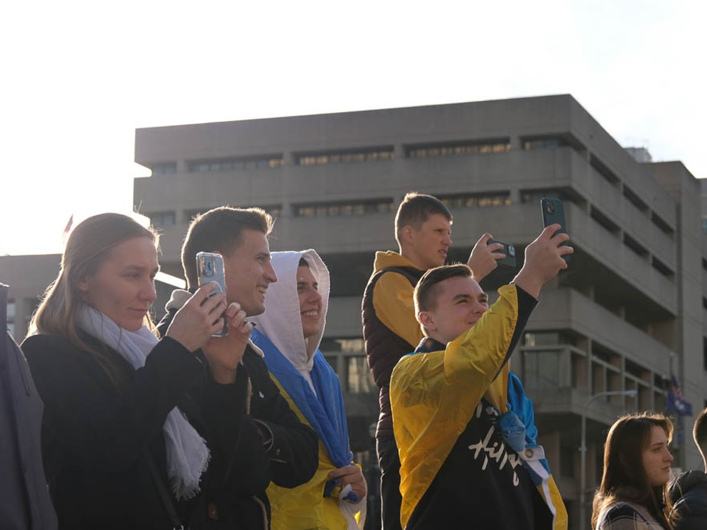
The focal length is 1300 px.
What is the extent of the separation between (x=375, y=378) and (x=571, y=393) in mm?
56009

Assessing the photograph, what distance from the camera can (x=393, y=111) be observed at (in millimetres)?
68333

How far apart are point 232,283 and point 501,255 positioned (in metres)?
1.51

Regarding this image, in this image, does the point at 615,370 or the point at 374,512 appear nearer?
the point at 374,512

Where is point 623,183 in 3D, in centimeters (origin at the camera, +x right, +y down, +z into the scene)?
(1508, -455, 7275)

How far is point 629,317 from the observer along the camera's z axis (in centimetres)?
7883

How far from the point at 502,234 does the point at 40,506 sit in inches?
2422

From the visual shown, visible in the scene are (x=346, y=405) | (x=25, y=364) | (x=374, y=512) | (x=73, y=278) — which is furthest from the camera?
(x=346, y=405)

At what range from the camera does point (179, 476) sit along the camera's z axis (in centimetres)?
421

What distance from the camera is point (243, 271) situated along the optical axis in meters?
5.40

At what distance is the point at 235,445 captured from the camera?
14.8 ft

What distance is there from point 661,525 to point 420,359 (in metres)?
1.98

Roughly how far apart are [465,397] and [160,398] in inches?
63.8

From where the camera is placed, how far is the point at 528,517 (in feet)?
17.7

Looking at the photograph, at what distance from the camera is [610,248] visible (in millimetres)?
67238

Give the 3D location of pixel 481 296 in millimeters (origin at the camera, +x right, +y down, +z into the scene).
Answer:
(558, 138, 5669)

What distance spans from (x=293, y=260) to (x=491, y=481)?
1.47 metres

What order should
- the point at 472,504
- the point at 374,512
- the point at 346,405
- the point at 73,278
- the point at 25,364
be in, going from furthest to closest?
1. the point at 346,405
2. the point at 374,512
3. the point at 472,504
4. the point at 73,278
5. the point at 25,364

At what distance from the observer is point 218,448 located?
451 centimetres

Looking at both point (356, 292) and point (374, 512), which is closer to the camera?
point (374, 512)

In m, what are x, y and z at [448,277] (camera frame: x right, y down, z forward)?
(0.41, 0.05, 5.65)

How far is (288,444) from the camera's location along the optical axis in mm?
4955

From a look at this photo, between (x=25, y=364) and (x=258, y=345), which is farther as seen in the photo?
(x=258, y=345)
